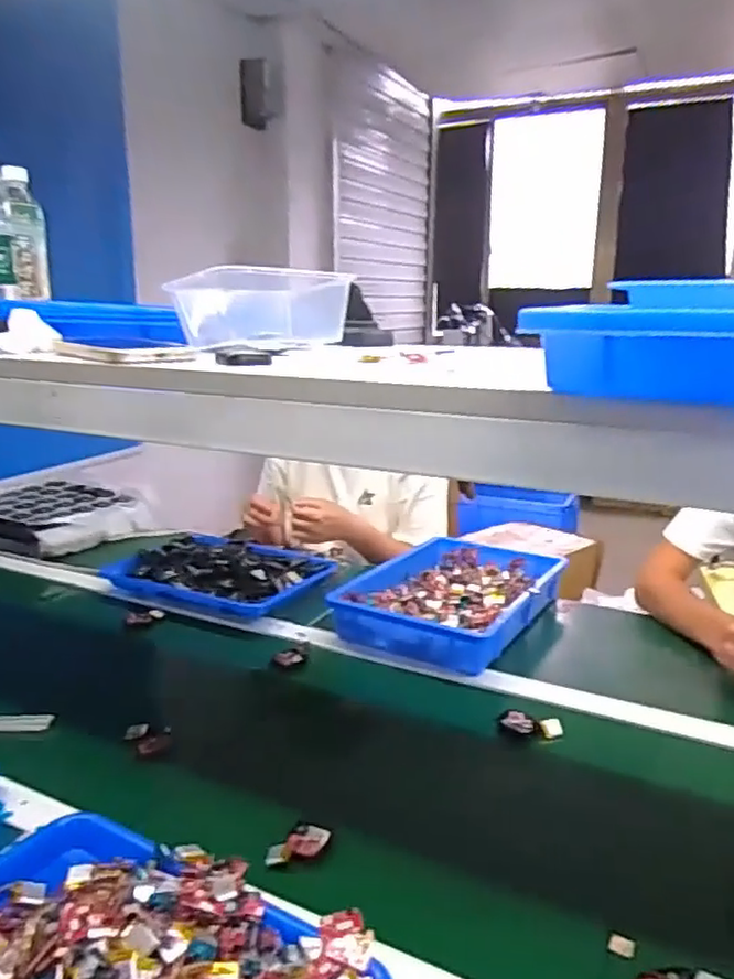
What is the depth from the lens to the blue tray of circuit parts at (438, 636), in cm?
108.7
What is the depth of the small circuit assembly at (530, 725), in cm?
82.3
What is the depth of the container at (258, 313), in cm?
68.9
